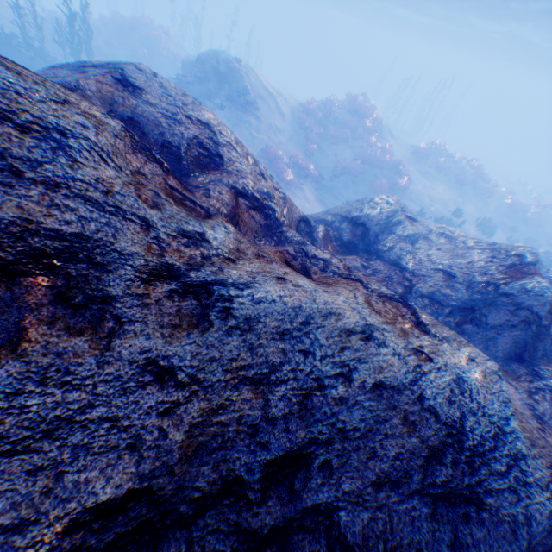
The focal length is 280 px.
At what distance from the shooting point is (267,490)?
202cm

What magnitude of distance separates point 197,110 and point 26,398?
438cm

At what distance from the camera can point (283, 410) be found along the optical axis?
2168mm

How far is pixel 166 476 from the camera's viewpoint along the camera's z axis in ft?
5.93

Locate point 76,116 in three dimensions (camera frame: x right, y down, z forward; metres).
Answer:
(-1.63, -1.31, 2.26)

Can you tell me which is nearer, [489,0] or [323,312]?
[323,312]

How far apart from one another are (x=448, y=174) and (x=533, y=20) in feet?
51.8

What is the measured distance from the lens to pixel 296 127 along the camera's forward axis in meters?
18.8

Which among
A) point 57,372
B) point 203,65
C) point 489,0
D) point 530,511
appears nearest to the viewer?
point 57,372

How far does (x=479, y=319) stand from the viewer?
5098mm

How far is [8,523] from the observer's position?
4.43ft

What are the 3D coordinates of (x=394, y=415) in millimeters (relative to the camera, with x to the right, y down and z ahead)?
(1003, 1178, 2334)

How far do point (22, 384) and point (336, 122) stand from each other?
75.6ft

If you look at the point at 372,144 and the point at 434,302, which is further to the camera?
the point at 372,144

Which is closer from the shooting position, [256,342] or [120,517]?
[120,517]

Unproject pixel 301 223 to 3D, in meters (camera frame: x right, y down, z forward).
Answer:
(0.57, -1.17, 6.18)

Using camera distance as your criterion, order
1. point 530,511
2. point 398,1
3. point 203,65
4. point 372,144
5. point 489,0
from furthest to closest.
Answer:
point 398,1 > point 489,0 > point 372,144 > point 203,65 > point 530,511

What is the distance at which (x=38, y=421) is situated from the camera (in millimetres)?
1490

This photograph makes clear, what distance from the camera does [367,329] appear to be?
8.98ft

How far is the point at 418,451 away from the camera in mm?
2215

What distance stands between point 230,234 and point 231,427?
1849mm

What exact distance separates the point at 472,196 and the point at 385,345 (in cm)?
2571

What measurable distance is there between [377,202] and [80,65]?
23.0 ft
